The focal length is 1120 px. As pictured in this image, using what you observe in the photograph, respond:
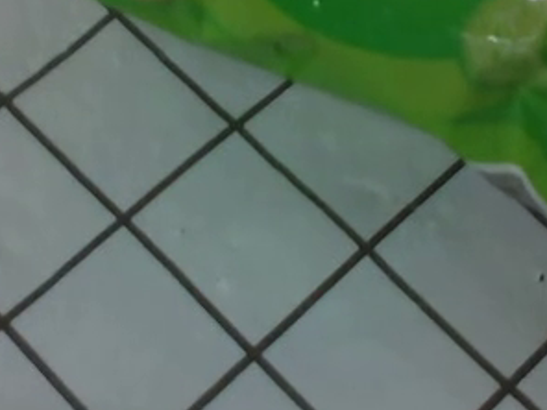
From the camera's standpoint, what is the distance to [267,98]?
30.2cm

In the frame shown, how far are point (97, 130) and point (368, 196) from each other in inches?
2.89

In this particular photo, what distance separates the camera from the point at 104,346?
0.270 metres

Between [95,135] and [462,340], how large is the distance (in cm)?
10.8

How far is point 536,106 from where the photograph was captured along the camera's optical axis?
0.253 meters

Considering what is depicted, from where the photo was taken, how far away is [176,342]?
0.272 metres

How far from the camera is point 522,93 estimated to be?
0.830 feet

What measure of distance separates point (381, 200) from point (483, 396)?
0.184 ft

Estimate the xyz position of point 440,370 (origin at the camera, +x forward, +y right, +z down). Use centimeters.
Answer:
(27.5, 4.1, 4.1)

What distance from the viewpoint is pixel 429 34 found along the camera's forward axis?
0.826 feet

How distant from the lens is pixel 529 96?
0.253 m

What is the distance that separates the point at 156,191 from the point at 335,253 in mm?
49

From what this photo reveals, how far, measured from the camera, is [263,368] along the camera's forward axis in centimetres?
27.1

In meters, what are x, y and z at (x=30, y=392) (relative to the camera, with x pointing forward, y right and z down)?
(0.263, -0.058, 0.044)

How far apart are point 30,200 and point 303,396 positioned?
0.085 m

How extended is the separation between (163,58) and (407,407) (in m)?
0.114

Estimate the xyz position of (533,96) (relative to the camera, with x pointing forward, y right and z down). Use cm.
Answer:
(25.2, 5.7, -2.4)

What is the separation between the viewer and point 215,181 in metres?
0.291
